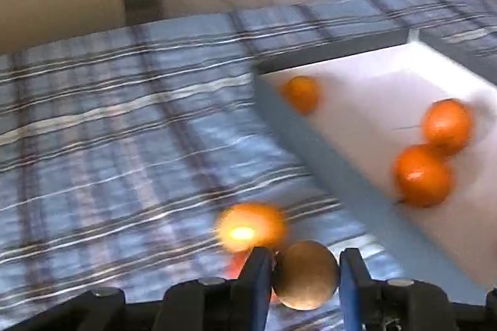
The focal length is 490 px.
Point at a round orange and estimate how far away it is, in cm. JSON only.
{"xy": [424, 177], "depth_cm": 28.3}
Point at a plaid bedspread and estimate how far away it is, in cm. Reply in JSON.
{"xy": [2, 186], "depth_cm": 31.6}
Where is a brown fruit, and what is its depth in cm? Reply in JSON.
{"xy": [305, 276], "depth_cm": 14.8}
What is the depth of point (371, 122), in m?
0.385
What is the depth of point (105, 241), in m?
0.280
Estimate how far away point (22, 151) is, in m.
0.349
